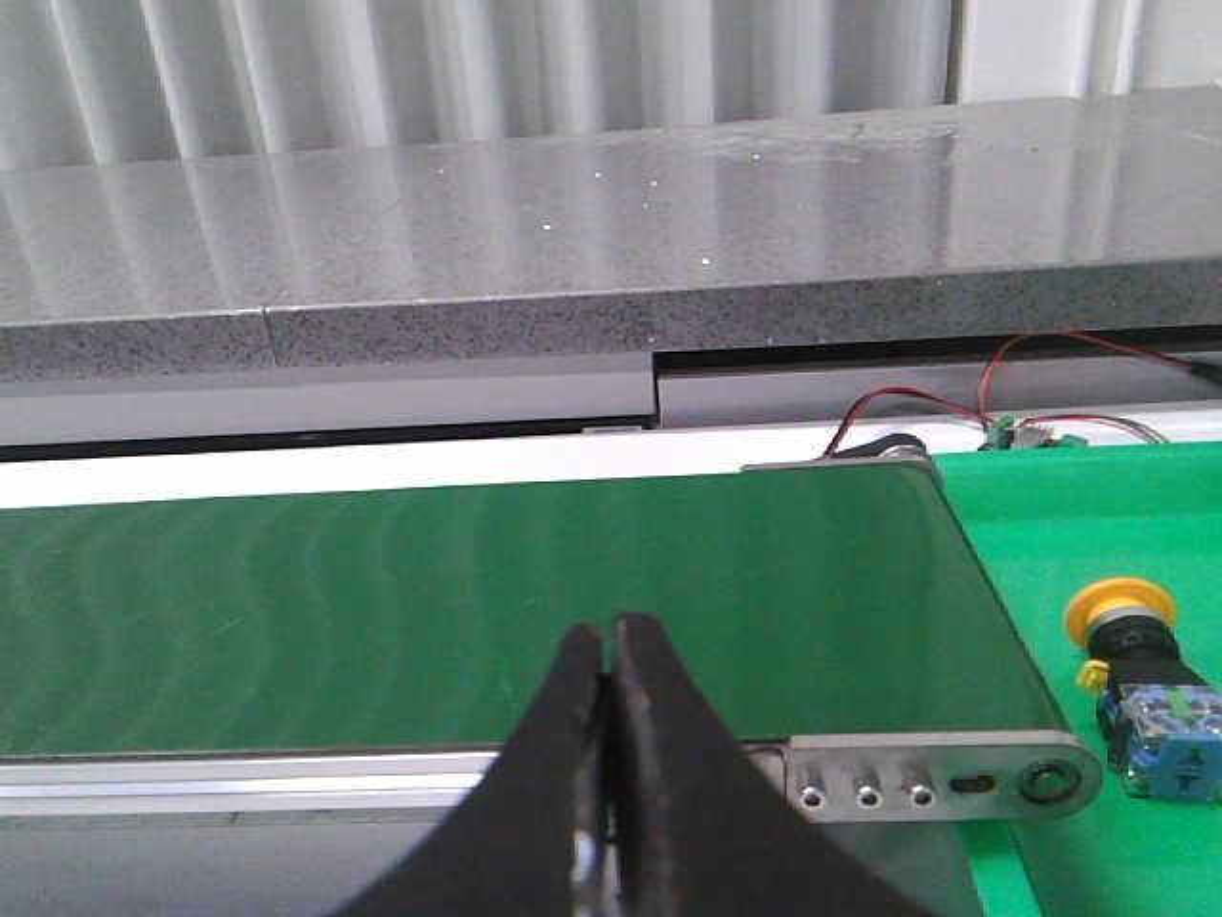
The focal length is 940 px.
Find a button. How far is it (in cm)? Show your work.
Pixel: (1140, 686)
Opposite edges: (1112, 578), (1190, 801)
Span in the image = √((1190 - 1112)² + (801 - 578)²) = 236 px
Physical span ≈ 8.2 cm
Distance = focal length · physical span / span in the image = 940 · 8.2 / 236 = 32.7 cm
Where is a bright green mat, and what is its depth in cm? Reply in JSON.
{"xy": [1110, 537], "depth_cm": 43.6}
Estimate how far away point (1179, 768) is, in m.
0.300
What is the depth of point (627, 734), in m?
0.090
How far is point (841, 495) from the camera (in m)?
0.363
